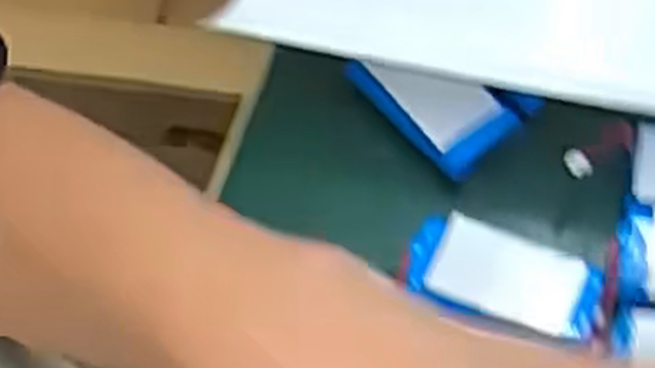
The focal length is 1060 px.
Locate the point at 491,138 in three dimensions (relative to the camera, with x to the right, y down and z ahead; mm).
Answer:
(62, -17, 398)

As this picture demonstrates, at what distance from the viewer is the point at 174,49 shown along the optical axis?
722mm

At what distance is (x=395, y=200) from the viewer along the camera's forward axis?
1.351 feet

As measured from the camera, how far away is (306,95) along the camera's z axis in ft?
1.377

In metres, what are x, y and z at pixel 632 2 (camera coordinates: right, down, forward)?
(0.122, -0.073, 0.412)

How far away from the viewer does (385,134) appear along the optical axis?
41.0 cm

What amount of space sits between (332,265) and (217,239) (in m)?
0.037

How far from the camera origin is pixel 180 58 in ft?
2.343

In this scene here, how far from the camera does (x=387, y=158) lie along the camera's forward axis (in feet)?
1.351

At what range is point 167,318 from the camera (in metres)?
0.286

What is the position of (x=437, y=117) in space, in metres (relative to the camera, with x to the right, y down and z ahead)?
(0.041, -0.025, 0.389)

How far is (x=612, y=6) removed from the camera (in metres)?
0.412

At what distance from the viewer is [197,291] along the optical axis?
0.290 m
